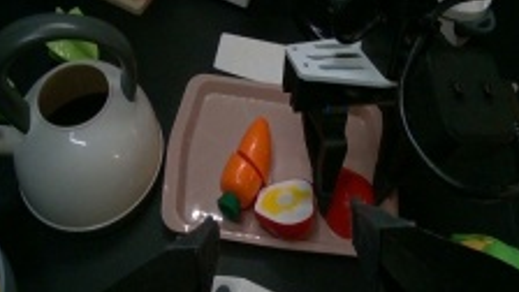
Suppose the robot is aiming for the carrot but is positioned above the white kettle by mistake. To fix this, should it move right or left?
Right
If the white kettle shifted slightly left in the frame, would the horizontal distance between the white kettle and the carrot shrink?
No
